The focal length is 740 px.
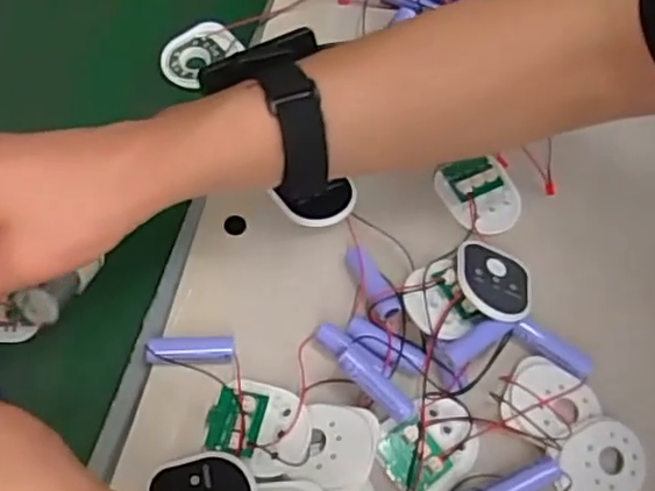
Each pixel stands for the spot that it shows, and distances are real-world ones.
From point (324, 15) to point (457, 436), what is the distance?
325mm

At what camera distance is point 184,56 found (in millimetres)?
536

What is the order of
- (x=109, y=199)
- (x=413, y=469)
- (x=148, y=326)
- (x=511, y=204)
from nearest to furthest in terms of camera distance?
1. (x=109, y=199)
2. (x=413, y=469)
3. (x=148, y=326)
4. (x=511, y=204)

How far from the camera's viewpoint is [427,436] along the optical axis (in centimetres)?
41.3

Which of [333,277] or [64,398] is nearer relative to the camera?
[64,398]

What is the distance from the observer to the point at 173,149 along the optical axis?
13.61 inches

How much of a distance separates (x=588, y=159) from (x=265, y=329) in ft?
0.819

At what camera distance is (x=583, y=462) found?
409 mm

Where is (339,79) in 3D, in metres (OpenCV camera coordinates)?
(0.006, -0.082, 0.363)

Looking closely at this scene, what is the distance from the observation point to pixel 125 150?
1.125 ft

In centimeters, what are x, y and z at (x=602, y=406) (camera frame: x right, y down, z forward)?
(16.1, 9.4, 43.1)

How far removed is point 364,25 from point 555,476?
1.160 feet

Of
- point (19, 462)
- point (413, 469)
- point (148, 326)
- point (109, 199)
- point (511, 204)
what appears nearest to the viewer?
point (19, 462)

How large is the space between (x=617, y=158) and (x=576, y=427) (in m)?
0.194

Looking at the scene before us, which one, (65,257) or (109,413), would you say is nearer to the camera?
(65,257)

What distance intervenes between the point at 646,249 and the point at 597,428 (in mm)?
134

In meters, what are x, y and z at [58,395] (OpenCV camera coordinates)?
(-0.153, 0.085, 0.420)

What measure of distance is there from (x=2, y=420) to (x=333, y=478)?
0.166 m

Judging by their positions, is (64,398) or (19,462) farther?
(64,398)

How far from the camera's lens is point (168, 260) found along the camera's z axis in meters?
0.458

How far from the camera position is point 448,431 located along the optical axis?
16.49 inches

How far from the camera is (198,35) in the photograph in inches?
21.24

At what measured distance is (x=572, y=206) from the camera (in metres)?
0.496
